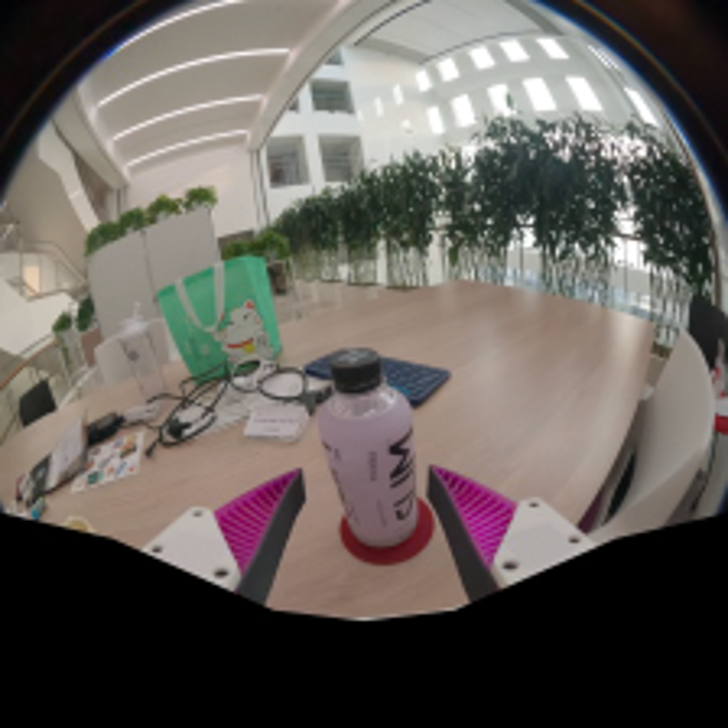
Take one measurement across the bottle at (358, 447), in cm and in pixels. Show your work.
Actual size: about 5.4 cm
Opposite edges: (327, 450), (411, 443)
Size in the image = sqrt((411 - 327)^2 + (450 - 443)^2) = 84 px
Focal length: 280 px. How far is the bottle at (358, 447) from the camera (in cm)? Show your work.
Distance = focal length * actual size / size in the image = 280 * 5.4 / 84 = 18.0 cm
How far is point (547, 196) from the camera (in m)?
1.408
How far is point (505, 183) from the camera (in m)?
1.653
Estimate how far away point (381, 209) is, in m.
2.881
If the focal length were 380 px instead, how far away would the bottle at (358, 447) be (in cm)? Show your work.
Distance = focal length * actual size / size in the image = 380 * 5.4 / 84 = 24.4 cm
